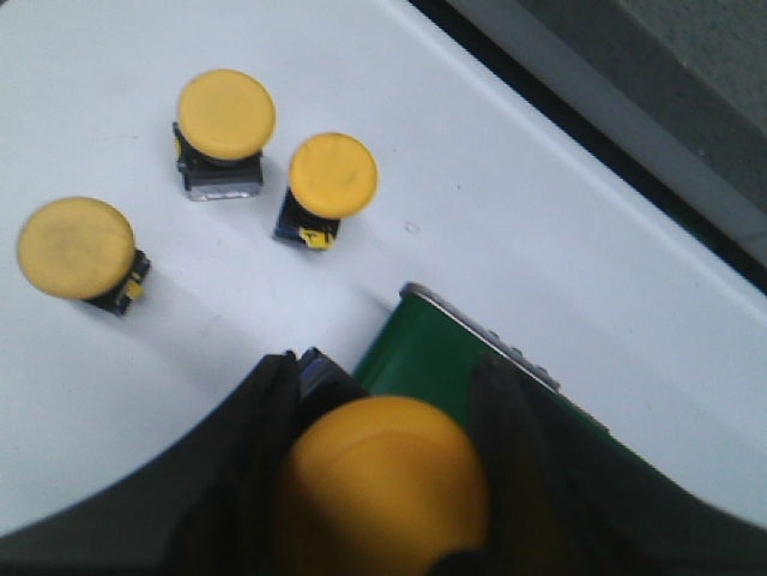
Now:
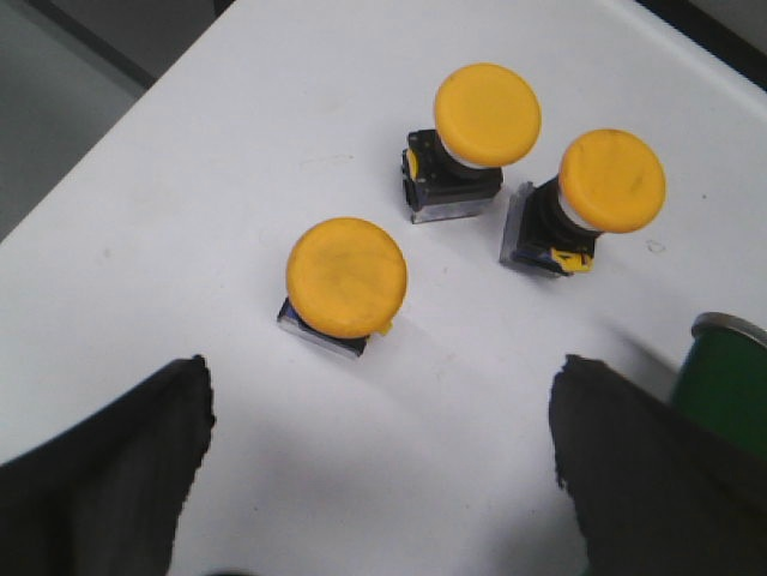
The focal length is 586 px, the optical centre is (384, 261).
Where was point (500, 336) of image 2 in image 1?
[265, 301]
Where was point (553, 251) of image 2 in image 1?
[301, 230]
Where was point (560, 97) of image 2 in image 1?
[340, 92]
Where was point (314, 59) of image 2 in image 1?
[103, 39]
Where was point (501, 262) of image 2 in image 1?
[271, 236]
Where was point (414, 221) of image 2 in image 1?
[191, 199]
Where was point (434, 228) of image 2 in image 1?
[212, 205]
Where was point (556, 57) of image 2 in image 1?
[341, 54]
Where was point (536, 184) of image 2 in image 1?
hidden
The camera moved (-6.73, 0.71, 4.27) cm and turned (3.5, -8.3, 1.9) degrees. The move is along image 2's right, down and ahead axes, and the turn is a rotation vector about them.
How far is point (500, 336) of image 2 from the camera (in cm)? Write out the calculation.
Same point in image 1: (265, 301)
Lens distortion: small
Corrected for the turn = (265, 301) rotated by (-3.5, 8.3, -1.9) degrees = (353, 339)
Shift in x = 353 − 500 = -147 px
Pixels from centre = 353 − 384 = -31 px
Depth = (focal length × move right − pixels from centre × move ahead) / shift = (586 × (-6.73) − (-31) × 4.27) / (-147) = (-3943.78 − (-132.37)) / (-147) = -3811.41 / (-147) = 25.9 cm
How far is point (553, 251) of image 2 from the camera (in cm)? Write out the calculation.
Same point in image 1: (301, 230)
Lens distortion: small
Corrected for the turn = (301, 230) rotated by (-3.5, 8.3, -1.9) degrees = (386, 267)
Shift in x = 386 − 553 = -167 px
Pixels from centre = 386 − 384 = 2 px
Depth = (focal length × move right − pixels from centre × move ahead) / shift = (586 × (-6.73) − 2 × 4.27) / (-167) = (-3943.78 − 8.54) / (-167) = -3952.32 / (-167) = 23.7 cm
